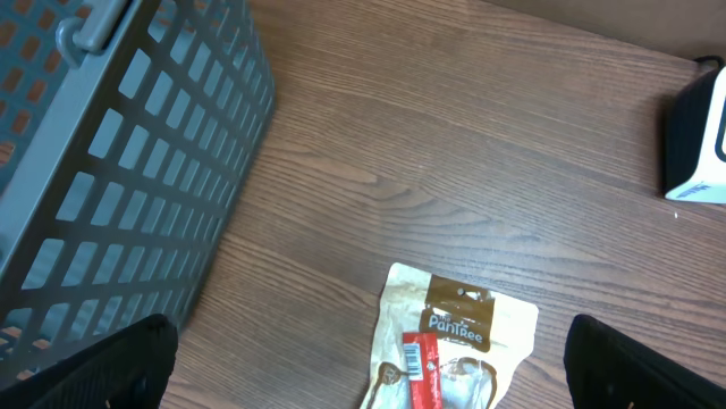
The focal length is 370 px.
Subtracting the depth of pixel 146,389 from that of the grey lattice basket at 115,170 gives twelve centimetres.
